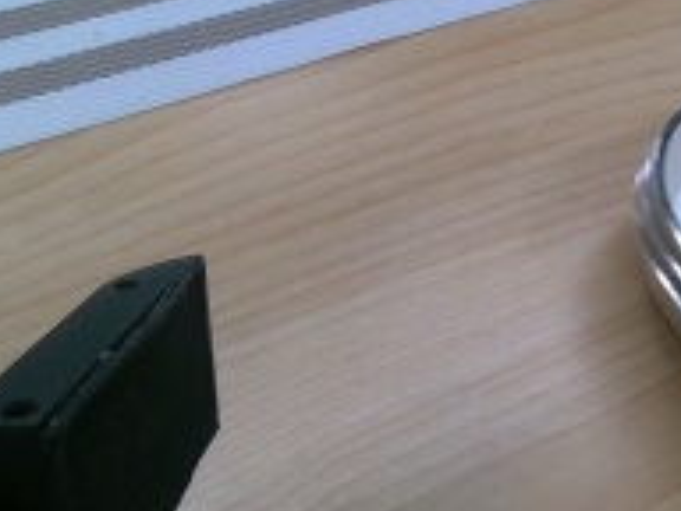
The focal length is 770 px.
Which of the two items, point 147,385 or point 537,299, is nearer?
point 147,385

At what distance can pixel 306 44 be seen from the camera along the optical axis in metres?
0.207

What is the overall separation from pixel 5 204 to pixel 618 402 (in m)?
0.139

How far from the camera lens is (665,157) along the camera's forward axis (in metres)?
0.158

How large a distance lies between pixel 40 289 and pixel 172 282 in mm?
88

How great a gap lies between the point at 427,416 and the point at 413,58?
0.100 metres

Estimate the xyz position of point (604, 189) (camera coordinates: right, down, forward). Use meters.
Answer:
(0.064, -0.016, 0.180)

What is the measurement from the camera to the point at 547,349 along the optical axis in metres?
0.158

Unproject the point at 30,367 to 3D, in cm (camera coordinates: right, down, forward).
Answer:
(-2.8, 1.0, 7.4)

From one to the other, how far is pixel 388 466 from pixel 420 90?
99 mm

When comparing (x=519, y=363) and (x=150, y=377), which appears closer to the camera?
(x=150, y=377)

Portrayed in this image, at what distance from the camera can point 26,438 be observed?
6.5 cm

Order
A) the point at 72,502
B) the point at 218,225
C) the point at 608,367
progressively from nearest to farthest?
the point at 72,502 → the point at 608,367 → the point at 218,225

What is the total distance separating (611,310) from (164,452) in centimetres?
11.0

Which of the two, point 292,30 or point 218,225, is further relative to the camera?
point 292,30

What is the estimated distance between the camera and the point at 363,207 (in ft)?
0.584

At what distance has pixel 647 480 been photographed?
0.142m

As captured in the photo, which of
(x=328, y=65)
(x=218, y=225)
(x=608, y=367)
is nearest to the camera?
(x=608, y=367)

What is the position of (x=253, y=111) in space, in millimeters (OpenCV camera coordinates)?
(-21, -35, 194)

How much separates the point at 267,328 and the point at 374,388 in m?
0.026

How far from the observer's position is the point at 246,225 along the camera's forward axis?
17.6 cm

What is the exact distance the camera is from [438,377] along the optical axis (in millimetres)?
155

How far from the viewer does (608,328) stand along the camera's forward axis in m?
0.160
